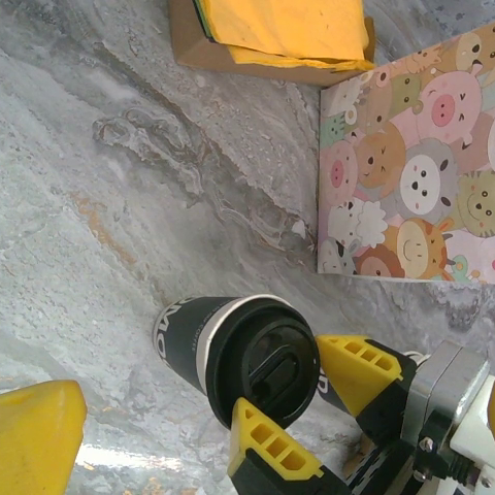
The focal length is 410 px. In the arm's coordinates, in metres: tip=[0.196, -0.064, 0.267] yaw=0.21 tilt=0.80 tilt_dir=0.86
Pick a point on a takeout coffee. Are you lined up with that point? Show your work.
Takeout coffee: at (186, 340)
Spot straight below the gripper: (59, 295)
Offset right in the image ≈ 0.064 m
Offset up in the image ≈ -0.028 m
Image right, in the arm's axes = (cos(yaw), sin(yaw)) = (cos(0.21), sin(0.21)) = (0.978, 0.208)
Image up, in the arm's axes = (-sin(yaw), cos(yaw)) = (-0.208, 0.978)
Move = offset right * image right + offset up * image up = 0.064 * (0.978, 0.208) + (-0.028) * (-0.208, 0.978) = (0.068, -0.014) m
Target = tip + move = (0.196, -0.064) + (0.068, -0.014) = (0.264, -0.078) m
Distance to move = sqrt(0.068^2 + (-0.014)^2) = 0.069 m
Lined up (within 0.02 m)? 0.069 >= 0.02, so no
